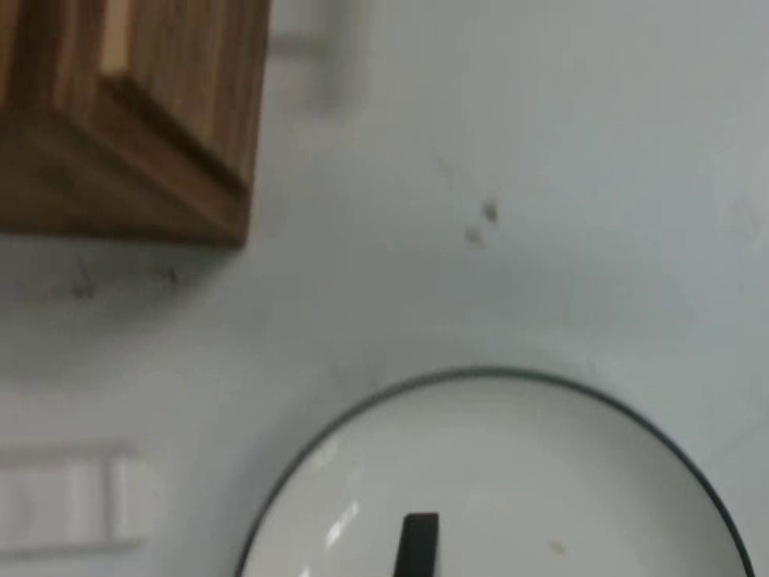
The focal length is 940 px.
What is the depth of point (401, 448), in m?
0.351
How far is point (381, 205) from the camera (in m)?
0.373
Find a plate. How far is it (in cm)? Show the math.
Pixel: (588, 545)
Opposite edges: (288, 473), (750, 570)
Span in pixels = √((750 − 288)² + (570 − 473)²) = 472 px
Actual span ≈ 16.8 cm
Distance from the camera = focal length × actual span / span in pixels = 940 × 16.8 / 472 = 33.5 cm
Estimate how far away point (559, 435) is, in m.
0.347
